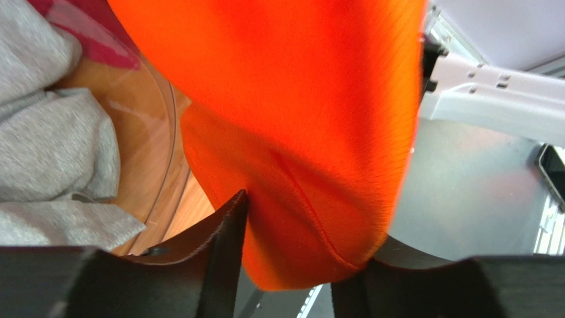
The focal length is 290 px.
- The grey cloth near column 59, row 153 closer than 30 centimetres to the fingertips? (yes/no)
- yes
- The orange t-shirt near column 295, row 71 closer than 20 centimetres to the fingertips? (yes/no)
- yes
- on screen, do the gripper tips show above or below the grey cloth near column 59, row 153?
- below
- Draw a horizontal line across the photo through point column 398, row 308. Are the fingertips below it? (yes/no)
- no
